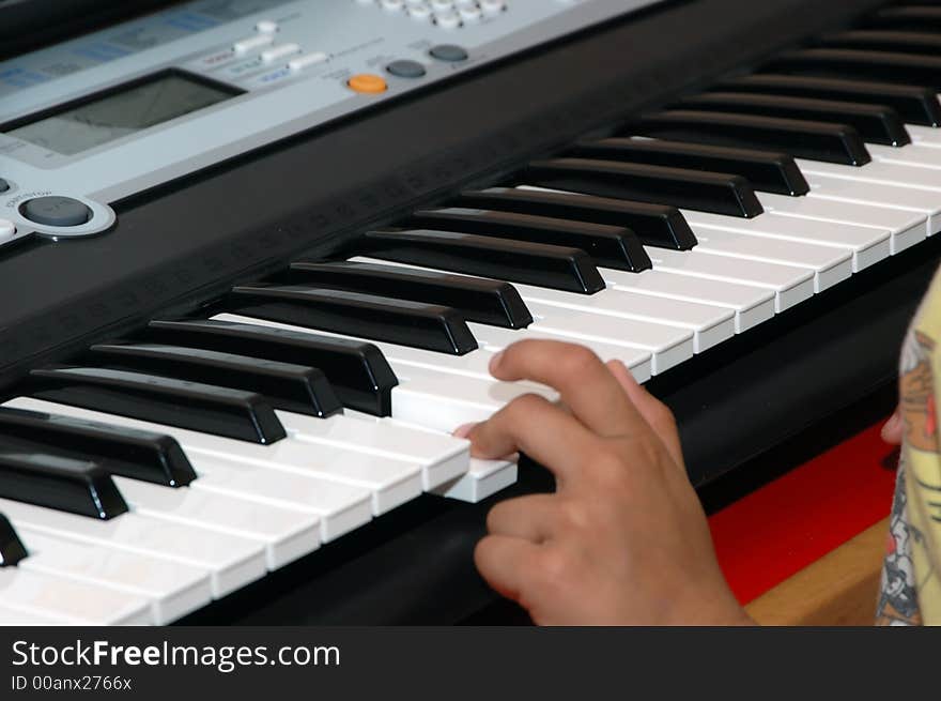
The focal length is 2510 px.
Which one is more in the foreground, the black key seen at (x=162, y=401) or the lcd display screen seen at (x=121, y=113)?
black key

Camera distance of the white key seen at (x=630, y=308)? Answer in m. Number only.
0.847

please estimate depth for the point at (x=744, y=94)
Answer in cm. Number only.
103.0

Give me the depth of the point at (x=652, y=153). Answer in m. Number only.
0.967

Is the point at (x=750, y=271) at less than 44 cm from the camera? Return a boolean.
false

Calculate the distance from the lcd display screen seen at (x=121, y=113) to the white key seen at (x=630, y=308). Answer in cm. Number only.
21.8

